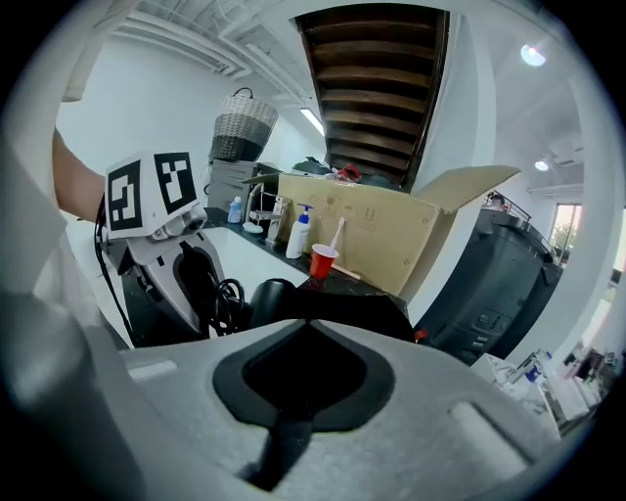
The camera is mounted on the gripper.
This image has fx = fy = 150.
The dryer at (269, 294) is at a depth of 165mm.
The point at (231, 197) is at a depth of 856mm.
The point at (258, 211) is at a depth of 434mm.
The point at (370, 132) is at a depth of 1523mm.
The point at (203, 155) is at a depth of 1687mm.
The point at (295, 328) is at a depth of 94mm.
